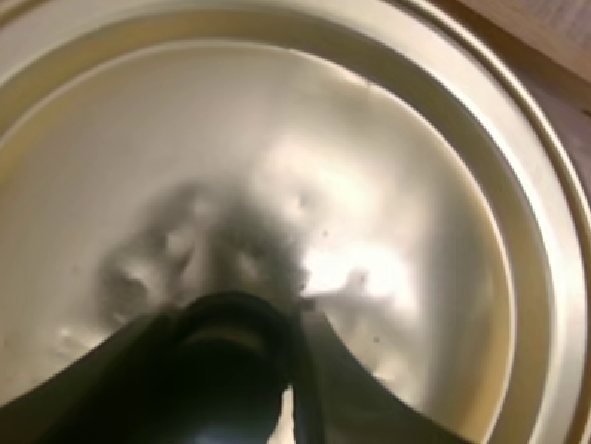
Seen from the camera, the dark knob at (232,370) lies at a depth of 4.5 inches.
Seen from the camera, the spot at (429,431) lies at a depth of 2.9 inches.
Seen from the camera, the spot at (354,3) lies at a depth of 4.8 inches.
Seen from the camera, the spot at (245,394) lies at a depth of 4.6 inches.
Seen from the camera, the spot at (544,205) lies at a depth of 5.1 inches.
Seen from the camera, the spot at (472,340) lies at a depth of 5.7 inches.
